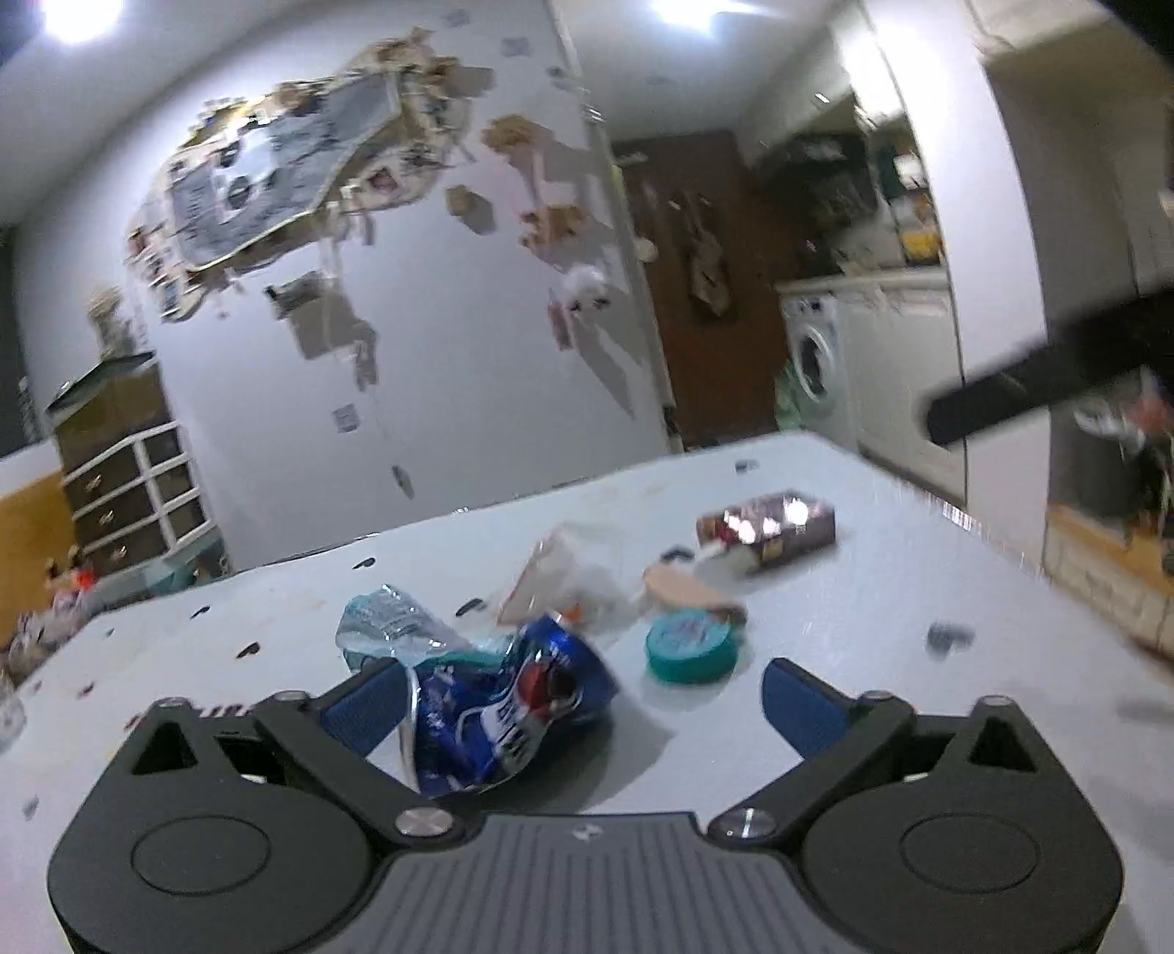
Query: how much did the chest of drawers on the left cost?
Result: can't tell from the photo
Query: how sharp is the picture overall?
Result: it's fairly soft and grainy, with some blur, especially in the background.
Query: open gripper how much for the teal round lid seen at (690, 649)? Use millimeters. Format: JSON
Result: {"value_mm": 52}
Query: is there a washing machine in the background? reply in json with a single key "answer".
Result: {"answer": "yes"}
